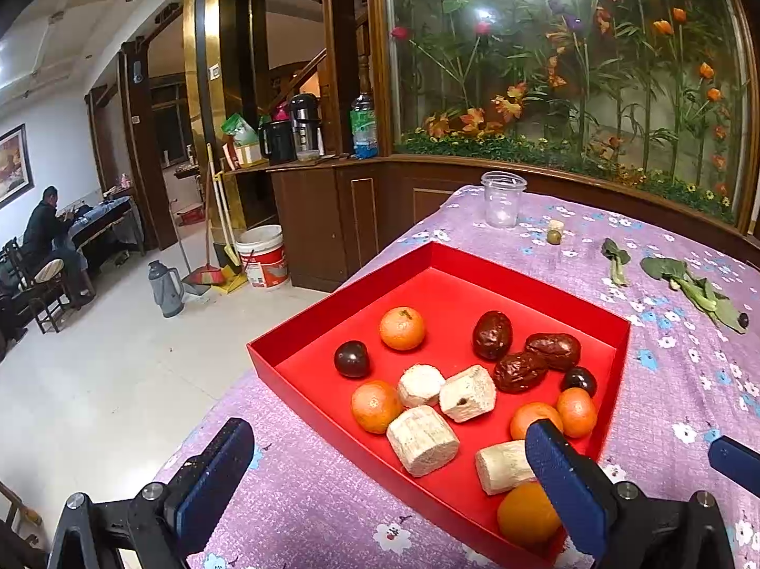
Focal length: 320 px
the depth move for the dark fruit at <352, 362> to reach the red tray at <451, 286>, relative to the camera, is farther
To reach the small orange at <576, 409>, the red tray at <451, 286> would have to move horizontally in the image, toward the right.
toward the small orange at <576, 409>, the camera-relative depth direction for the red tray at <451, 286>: closer
